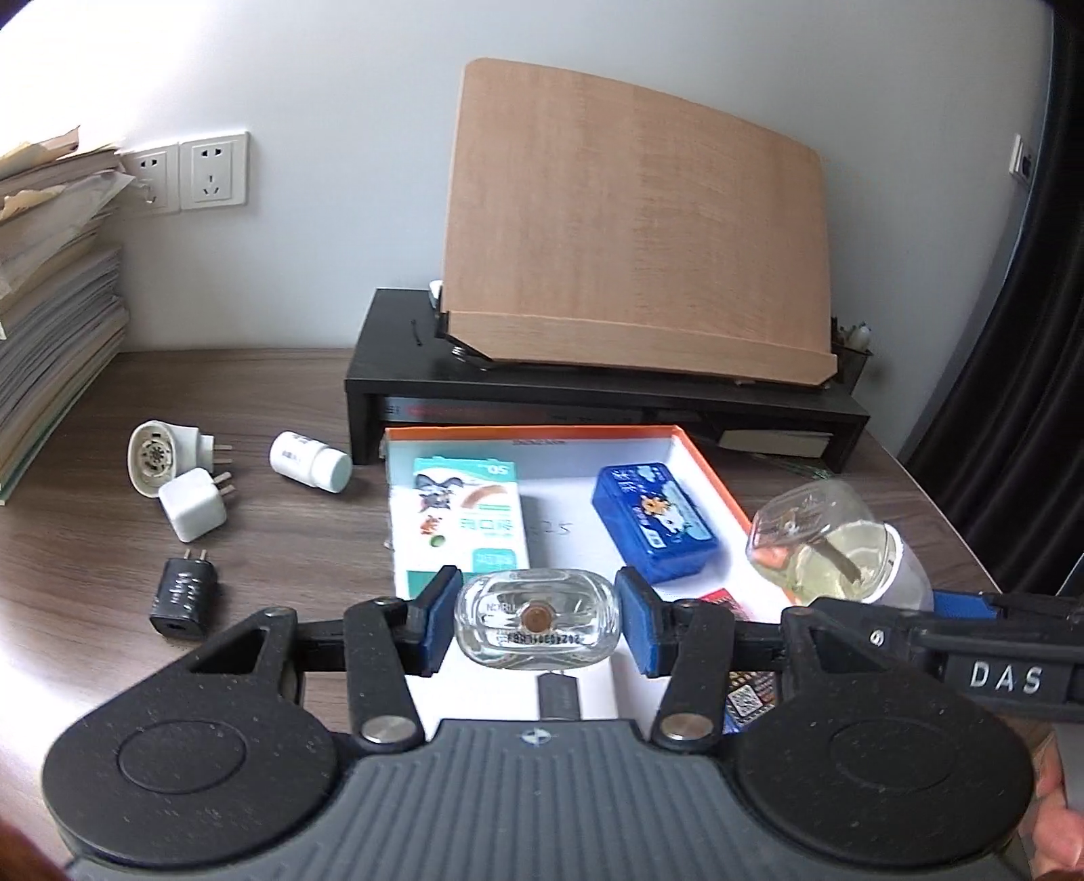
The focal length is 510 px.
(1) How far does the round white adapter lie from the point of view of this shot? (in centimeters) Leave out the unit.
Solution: 29.6
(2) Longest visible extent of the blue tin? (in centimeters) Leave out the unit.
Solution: 9.4
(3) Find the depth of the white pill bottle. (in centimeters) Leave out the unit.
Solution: 33.2
